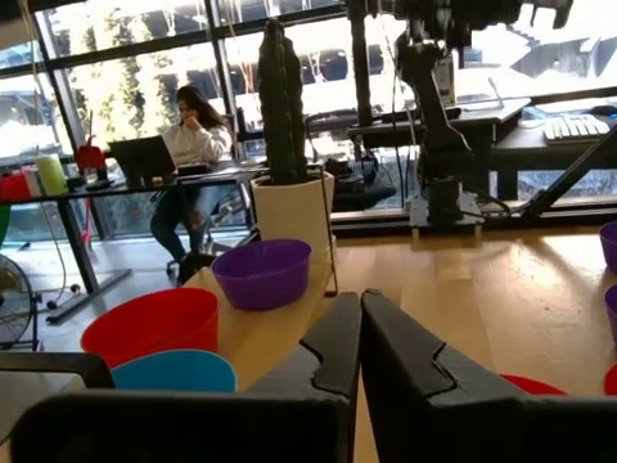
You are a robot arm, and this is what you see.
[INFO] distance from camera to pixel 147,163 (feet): 7
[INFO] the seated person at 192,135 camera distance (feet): 8
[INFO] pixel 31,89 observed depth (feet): 12
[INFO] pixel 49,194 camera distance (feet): 7
